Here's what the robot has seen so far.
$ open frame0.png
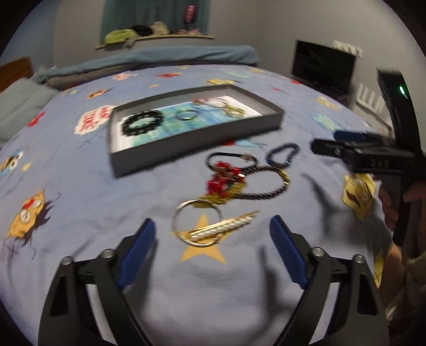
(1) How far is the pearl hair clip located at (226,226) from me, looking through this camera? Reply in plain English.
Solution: Around 13.9 cm.
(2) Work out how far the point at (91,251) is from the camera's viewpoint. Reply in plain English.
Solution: Depth: 10.4 cm.
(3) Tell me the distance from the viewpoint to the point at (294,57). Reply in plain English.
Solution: It's about 125.3 cm away.
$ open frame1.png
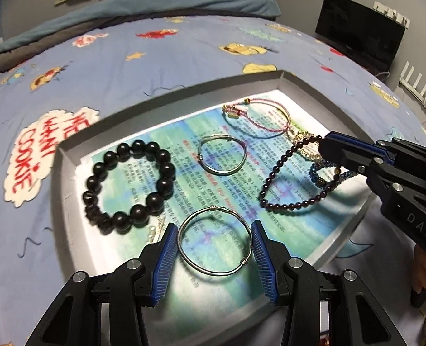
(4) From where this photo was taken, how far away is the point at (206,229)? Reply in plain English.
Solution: 13.4 cm, roughly.
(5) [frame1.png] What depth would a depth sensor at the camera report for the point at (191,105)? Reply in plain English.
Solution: 19.8 cm or so.
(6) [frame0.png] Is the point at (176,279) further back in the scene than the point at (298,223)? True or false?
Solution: False
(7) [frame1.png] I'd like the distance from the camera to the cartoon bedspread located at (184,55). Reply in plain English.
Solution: Depth: 32.8 cm.
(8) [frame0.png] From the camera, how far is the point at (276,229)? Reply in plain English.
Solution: The point at (276,229) sits about 10.0 cm away.
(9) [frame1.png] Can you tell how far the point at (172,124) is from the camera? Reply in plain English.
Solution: Close to 19.5 cm.
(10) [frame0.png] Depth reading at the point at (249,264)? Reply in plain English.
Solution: Roughly 11.6 cm from the viewpoint.
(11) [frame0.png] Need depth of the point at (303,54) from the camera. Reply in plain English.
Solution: Roughly 114.1 cm.
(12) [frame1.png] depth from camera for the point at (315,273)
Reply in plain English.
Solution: The camera is 6.5 cm from the point at (315,273).
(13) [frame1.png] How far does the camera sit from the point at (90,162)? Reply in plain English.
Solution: Estimated at 15.8 cm.
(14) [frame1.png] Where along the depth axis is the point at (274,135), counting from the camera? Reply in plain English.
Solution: 19.6 cm.
